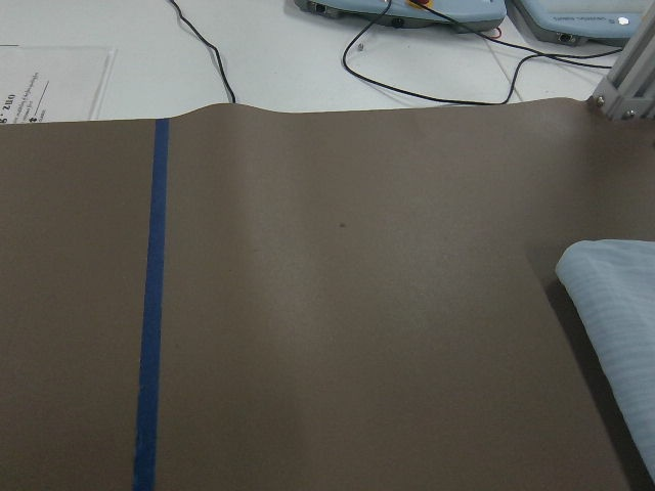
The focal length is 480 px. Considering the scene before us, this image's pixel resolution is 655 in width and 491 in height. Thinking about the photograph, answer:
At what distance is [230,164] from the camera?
0.342 metres

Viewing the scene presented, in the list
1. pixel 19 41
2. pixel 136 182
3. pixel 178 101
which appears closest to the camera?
pixel 136 182

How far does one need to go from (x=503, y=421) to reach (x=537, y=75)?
1.716 feet

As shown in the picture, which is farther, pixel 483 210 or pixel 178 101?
pixel 178 101

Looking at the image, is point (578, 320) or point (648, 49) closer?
point (578, 320)

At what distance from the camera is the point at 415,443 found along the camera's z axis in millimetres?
242

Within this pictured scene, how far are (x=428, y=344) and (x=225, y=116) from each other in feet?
0.748

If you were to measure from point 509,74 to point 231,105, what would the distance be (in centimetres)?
41.5

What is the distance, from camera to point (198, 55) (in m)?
0.586

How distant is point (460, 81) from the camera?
0.604m

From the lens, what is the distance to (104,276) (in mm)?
282

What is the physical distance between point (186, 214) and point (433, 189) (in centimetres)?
17.4

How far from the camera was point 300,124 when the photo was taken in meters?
0.374

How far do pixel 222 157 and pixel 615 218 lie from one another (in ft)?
0.949

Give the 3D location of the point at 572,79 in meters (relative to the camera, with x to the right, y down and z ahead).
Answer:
(0.322, -0.223, 0.626)

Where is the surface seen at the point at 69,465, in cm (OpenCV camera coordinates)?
(-12.2, 10.2, 22.3)

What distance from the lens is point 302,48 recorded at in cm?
61.4

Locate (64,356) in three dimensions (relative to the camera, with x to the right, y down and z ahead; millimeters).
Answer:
(-140, 58, 253)

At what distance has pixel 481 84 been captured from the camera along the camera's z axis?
1.981 ft

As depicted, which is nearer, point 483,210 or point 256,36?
point 483,210

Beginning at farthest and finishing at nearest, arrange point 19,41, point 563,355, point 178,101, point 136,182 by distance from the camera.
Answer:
point 19,41 → point 178,101 → point 136,182 → point 563,355

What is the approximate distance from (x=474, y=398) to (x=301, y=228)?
0.482ft

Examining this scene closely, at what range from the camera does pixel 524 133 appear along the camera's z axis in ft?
1.284
